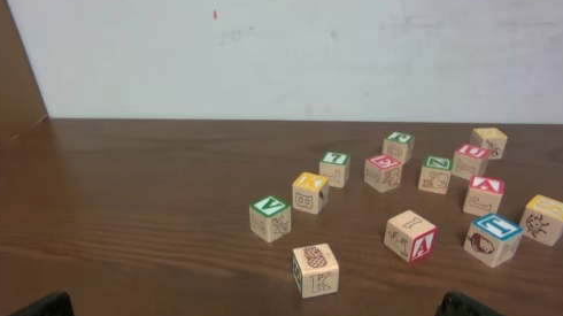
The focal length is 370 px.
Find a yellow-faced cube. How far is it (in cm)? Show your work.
Pixel: (546, 215)
Opposite edges: (536, 239), (553, 200)
Size in pixels = √((553 − 536)² + (239 − 200)²) = 43 px
Actual size ≈ 3.9 cm
Distance from the camera = focal length × actual size / size in pixels = 370 × 3.9 / 43 = 33.6 cm
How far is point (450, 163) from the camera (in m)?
0.408
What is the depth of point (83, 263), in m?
0.357
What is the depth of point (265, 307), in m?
0.299
